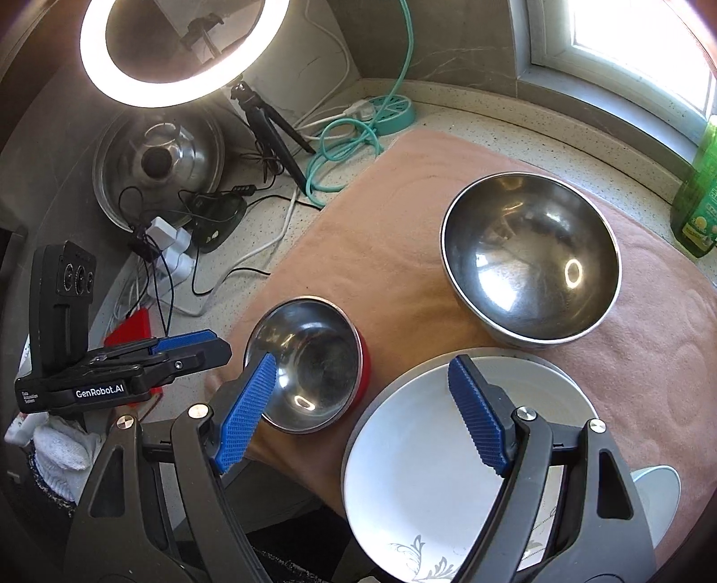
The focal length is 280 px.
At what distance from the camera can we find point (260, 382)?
0.326ft

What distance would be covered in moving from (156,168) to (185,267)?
21.8 cm

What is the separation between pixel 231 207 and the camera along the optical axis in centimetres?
47.3

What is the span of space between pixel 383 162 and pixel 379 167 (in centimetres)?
1.1

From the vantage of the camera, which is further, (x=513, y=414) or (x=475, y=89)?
(x=475, y=89)

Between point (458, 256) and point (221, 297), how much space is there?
35.0 cm

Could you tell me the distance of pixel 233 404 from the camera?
0.08 meters

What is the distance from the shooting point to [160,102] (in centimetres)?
21.5

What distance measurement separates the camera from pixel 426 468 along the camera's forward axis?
0.17 metres

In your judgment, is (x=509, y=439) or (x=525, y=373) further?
(x=525, y=373)

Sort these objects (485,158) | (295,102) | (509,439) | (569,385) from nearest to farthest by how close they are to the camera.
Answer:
(509,439) < (569,385) < (485,158) < (295,102)

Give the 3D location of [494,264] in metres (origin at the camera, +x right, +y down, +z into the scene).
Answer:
(0.107, -0.015, 0.201)

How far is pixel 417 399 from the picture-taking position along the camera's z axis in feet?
0.59

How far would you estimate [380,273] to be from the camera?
0.28 m

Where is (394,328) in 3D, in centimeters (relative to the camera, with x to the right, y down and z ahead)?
(3.1, 4.1, 24.9)

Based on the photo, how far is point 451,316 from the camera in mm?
236

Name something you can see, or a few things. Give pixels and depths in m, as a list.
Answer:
- white plate [417,471]: 0.169 m
- big steel bowl [531,256]: 0.195 m

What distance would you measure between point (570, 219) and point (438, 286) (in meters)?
0.14
